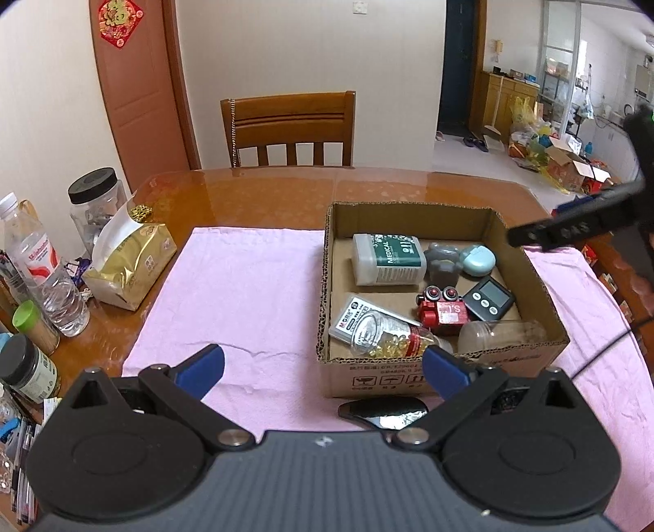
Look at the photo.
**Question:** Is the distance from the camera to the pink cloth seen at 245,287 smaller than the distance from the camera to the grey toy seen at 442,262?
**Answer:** no

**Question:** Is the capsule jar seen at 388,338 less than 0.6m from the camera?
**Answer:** yes

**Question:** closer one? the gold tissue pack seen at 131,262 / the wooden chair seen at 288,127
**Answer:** The gold tissue pack is nearer.

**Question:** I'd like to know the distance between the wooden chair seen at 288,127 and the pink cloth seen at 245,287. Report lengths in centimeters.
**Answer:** They're about 59.6cm apart.

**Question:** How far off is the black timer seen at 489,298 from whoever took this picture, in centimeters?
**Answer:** Roughly 33.0cm from the viewpoint.

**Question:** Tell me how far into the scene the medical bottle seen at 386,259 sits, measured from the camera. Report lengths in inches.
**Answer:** That's 13.4in.

